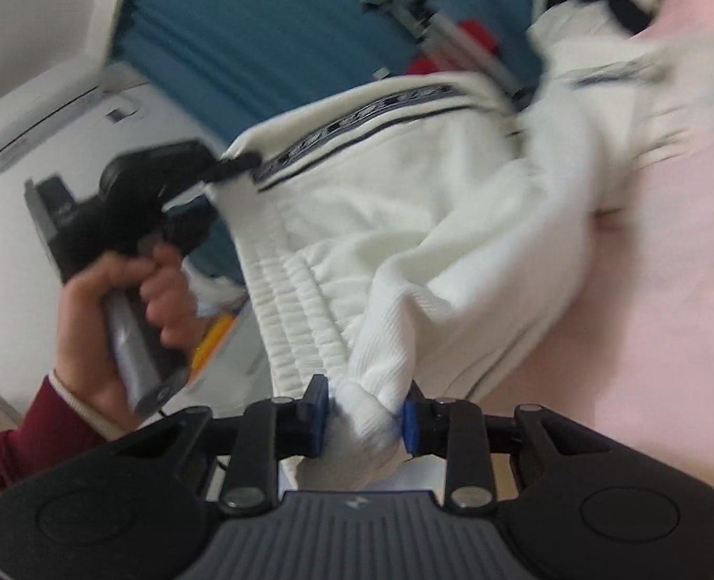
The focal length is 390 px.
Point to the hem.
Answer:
[369, 413]

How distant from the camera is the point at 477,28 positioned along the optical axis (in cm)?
124.9

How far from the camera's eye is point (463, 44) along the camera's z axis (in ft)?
3.761

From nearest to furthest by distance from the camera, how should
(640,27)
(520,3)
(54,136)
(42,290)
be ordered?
(640,27) → (520,3) → (42,290) → (54,136)

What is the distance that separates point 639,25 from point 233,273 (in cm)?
187.5

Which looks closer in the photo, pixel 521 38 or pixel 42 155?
pixel 521 38

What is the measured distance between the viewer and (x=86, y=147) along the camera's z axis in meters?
1.633

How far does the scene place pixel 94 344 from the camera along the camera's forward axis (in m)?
0.202

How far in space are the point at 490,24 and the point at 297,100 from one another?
104.5 centimetres

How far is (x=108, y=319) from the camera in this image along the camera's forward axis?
0.211m

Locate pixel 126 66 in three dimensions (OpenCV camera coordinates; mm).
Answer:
(-1536, -1497, 1938)

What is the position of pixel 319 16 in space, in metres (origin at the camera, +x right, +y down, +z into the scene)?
(-0.175, -1.249, 1.448)

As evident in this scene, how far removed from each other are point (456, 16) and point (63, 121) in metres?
2.123

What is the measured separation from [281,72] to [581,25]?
4.726ft

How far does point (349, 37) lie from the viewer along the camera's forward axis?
1.492 meters

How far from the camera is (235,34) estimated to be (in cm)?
163.0

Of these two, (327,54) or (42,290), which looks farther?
(327,54)

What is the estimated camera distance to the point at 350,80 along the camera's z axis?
165.7 centimetres
